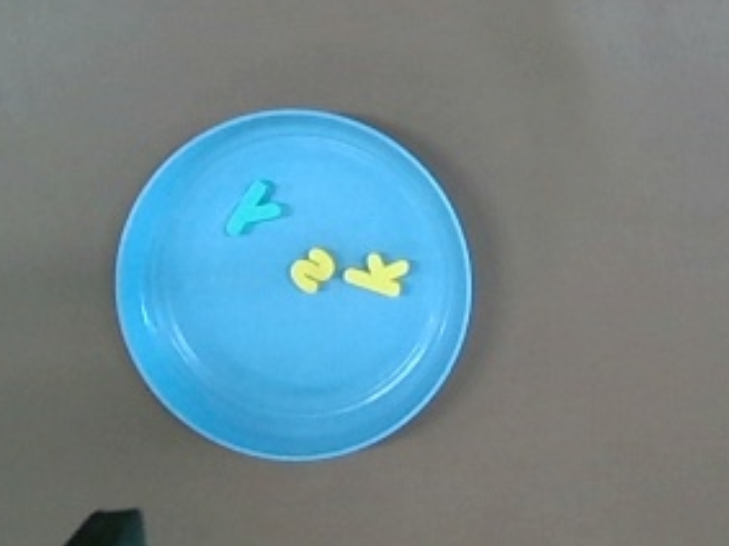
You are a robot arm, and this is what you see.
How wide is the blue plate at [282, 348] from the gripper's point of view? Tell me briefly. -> Edge to edge, the blue plate at [282, 348] spans 197 mm.
